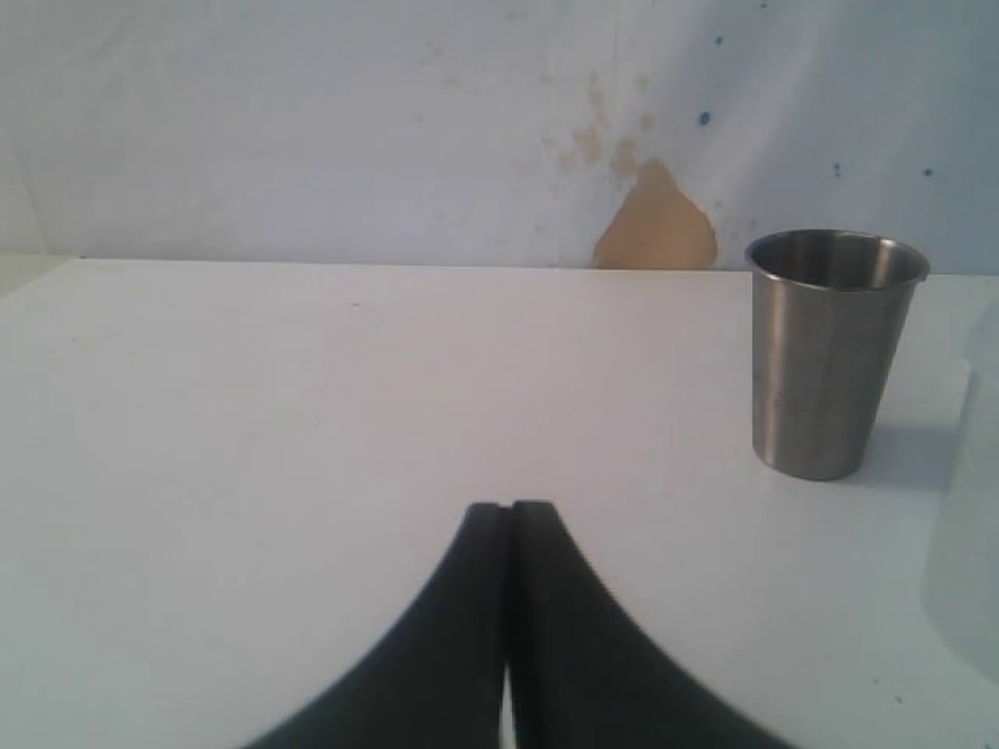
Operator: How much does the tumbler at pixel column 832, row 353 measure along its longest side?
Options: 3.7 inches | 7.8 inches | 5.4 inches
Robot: 5.4 inches
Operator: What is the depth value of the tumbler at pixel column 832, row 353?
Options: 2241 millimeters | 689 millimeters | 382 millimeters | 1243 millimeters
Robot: 382 millimeters
